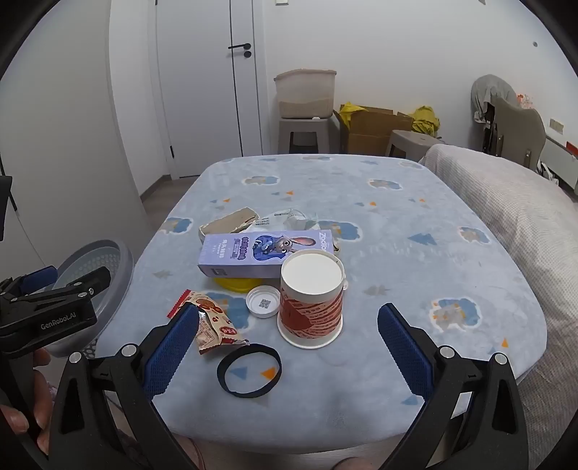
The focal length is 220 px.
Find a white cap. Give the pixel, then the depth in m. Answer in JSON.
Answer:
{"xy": [262, 300], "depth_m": 0.251}

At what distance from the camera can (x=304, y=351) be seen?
0.661ft

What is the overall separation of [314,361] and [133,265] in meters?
0.31

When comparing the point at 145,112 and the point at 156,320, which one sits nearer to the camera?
the point at 156,320

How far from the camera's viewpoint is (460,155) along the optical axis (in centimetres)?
52.3

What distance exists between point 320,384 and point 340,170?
1.618 feet

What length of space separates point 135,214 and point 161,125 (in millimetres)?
1118

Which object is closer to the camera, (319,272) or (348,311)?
(319,272)

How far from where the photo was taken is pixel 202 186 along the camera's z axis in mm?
504

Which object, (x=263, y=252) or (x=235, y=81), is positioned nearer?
(x=263, y=252)

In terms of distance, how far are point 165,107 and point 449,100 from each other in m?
2.17

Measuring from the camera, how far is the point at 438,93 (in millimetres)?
1053

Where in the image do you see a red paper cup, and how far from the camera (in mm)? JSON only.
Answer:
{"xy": [311, 300], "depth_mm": 165}

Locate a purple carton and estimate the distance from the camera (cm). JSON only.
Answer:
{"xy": [264, 253], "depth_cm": 23.2}

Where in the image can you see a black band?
(249, 371)

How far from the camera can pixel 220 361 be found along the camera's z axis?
0.595 ft

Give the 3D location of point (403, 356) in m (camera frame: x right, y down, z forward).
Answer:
(0.049, 0.048, 0.076)

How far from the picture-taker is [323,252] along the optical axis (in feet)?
0.65

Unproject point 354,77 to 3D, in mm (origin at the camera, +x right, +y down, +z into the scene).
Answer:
(429, -1089, 1123)

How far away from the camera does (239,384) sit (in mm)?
175

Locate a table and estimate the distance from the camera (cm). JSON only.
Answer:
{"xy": [414, 253], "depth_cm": 30.0}

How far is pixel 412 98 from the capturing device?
1133mm
